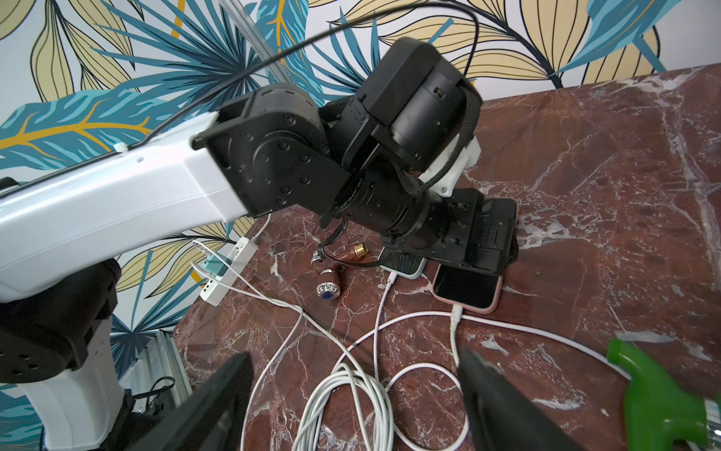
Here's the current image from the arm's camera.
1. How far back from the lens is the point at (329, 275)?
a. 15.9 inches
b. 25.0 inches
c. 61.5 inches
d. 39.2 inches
a
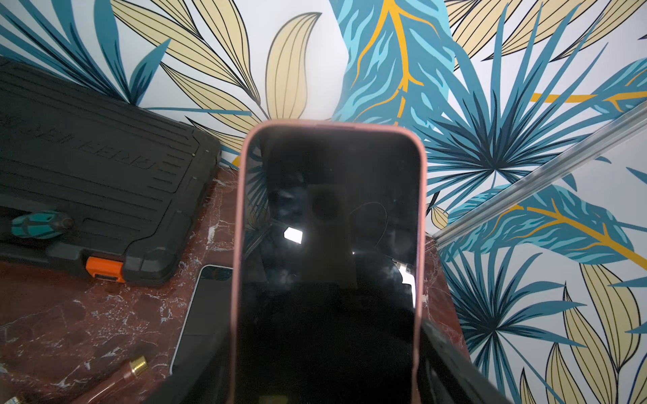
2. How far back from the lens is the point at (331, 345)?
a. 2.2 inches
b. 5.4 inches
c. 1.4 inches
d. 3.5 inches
d
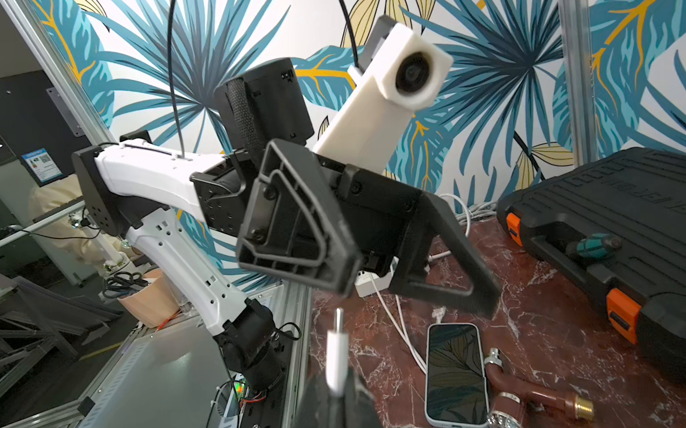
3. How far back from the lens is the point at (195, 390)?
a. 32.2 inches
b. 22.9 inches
b
